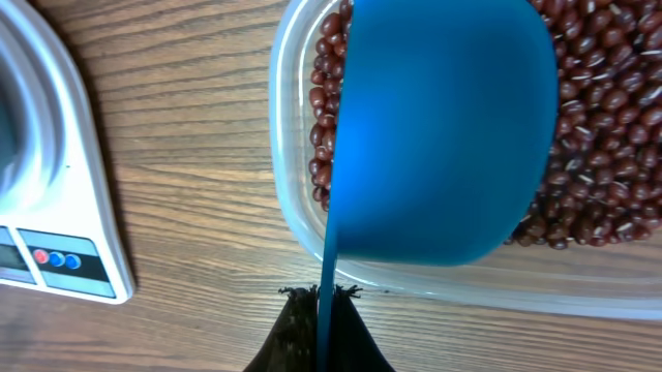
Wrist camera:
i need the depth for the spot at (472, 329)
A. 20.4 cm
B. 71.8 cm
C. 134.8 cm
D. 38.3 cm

A

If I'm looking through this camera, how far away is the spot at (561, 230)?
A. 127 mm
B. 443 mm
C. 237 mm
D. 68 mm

A

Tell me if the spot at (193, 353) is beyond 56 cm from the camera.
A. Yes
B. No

B

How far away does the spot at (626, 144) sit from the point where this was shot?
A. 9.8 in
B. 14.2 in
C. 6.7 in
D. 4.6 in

D

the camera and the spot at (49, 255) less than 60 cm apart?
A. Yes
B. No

A

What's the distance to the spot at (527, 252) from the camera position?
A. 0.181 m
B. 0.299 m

A

